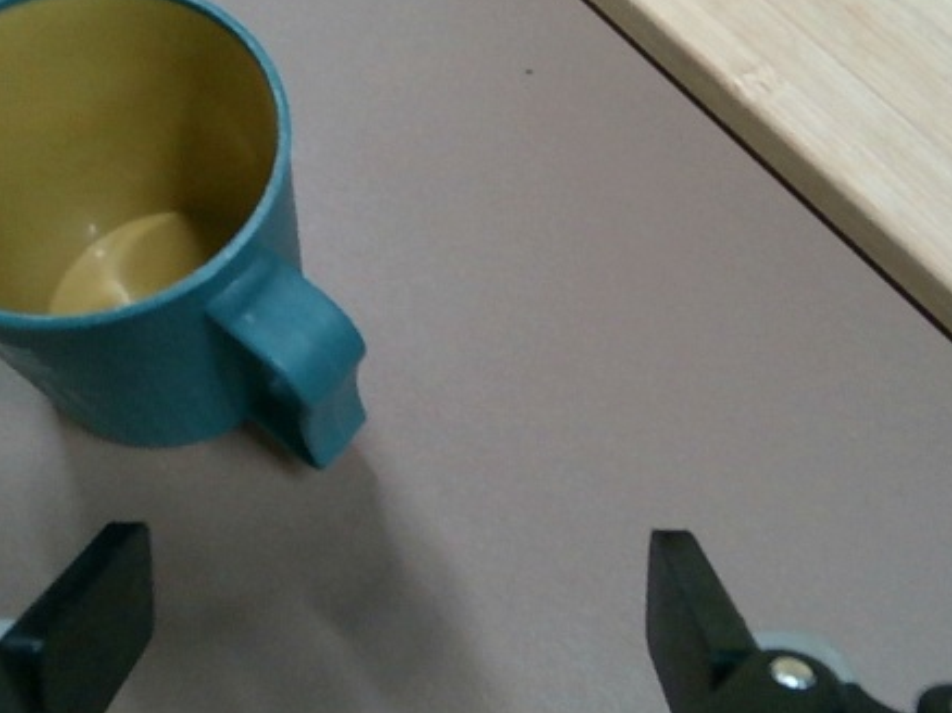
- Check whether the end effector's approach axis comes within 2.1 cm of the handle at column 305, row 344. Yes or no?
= no
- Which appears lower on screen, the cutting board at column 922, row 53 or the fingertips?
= the fingertips
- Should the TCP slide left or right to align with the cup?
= left
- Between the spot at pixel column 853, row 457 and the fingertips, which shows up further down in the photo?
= the fingertips
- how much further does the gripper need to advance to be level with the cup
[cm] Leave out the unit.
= 6.9
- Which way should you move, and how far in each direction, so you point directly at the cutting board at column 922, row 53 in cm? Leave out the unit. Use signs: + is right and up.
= 18.1, 12.4
